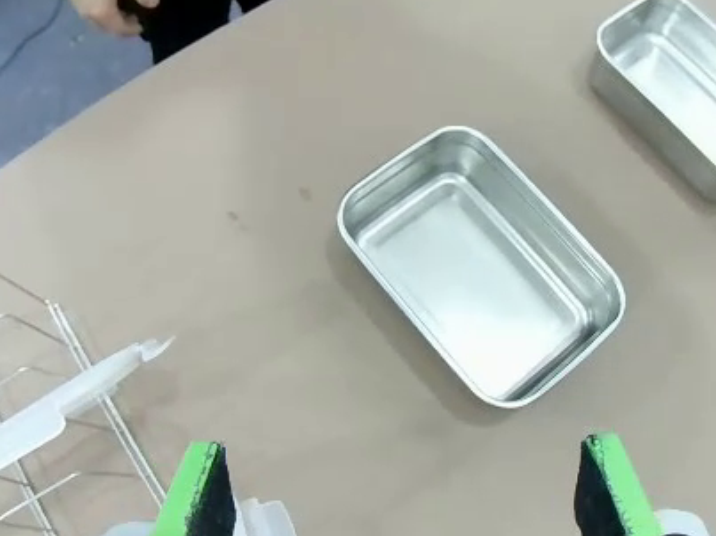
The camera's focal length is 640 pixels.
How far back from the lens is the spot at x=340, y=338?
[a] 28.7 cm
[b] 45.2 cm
[b]

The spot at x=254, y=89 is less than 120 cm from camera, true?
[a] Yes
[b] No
[a]

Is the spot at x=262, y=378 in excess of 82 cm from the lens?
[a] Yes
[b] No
[b]

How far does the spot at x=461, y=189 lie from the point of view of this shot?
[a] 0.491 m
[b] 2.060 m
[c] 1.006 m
[a]

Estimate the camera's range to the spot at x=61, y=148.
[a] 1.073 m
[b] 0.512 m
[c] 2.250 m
[b]

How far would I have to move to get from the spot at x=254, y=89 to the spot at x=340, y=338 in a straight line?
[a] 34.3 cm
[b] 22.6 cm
[b]

